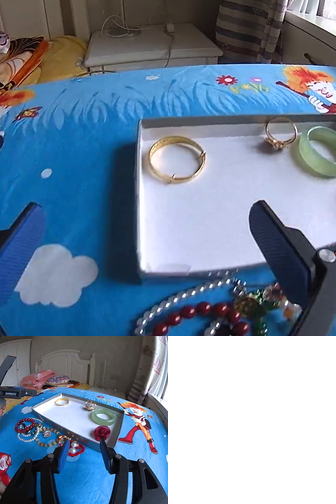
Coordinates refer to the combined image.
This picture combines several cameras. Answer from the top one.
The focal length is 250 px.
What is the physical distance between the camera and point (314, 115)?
0.928ft

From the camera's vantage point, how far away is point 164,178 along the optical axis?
243 mm

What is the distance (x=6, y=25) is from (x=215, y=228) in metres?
1.275

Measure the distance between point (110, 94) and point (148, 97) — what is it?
2.36 inches

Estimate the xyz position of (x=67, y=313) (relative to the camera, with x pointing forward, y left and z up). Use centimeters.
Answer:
(15.8, 7.4, -11.7)

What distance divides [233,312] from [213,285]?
0.096 ft

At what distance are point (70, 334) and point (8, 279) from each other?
118mm

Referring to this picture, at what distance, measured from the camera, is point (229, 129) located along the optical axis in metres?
0.285

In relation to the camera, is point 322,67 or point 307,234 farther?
point 322,67

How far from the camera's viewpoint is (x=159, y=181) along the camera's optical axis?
0.246 meters

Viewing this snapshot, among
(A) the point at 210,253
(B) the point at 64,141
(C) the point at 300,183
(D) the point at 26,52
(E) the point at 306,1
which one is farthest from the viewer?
(D) the point at 26,52

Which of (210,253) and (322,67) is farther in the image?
(322,67)

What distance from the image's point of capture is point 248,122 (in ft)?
0.921

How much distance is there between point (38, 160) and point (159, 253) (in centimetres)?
17.6

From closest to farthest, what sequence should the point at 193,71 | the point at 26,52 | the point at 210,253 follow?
the point at 210,253, the point at 193,71, the point at 26,52

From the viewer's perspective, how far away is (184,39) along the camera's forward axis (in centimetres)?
92.3

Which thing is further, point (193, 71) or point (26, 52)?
point (26, 52)

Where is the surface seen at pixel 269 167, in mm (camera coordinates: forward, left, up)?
(260, -114, -2)

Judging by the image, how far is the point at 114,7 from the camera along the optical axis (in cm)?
96.3

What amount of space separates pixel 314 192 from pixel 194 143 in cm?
14.7

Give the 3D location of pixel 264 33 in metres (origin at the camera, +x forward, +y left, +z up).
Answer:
(0.724, -0.349, 0.455)

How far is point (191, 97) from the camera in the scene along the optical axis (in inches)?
13.92

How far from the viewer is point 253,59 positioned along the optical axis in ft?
2.918
